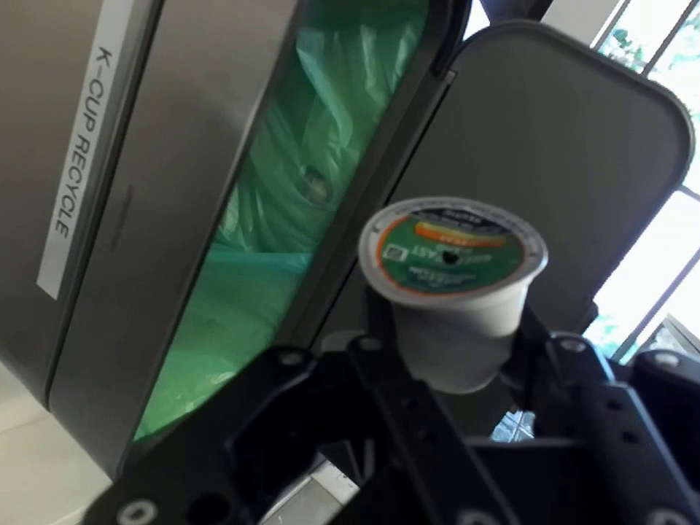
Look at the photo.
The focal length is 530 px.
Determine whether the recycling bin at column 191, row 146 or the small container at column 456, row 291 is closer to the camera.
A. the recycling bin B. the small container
B.
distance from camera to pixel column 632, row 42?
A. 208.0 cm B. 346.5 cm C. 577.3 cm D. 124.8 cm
B.
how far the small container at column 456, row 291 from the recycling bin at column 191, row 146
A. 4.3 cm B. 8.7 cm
B.
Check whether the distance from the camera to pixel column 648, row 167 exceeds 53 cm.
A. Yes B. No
B.
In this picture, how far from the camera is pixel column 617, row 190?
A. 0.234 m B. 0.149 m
A.
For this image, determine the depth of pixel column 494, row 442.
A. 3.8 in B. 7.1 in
A.
